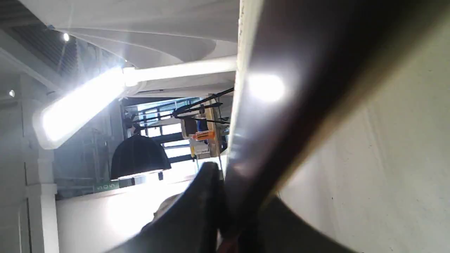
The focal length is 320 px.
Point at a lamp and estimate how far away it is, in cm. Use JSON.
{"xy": [139, 156], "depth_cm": 386.0}
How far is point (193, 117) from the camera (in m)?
3.428
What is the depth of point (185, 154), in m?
4.820
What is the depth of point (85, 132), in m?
5.437
